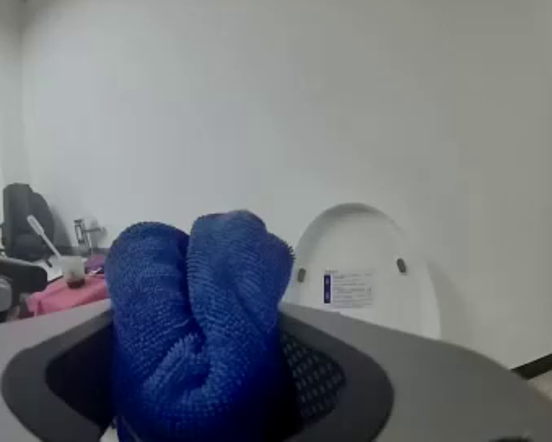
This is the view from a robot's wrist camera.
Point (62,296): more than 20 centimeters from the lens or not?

yes

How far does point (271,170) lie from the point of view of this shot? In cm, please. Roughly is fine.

approximately 85 centimeters

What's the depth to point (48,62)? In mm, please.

approximately 846 millimeters

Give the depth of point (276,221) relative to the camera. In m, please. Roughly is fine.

approximately 0.88 meters

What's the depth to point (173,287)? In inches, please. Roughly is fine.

approximately 3 inches

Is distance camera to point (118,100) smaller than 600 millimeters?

no

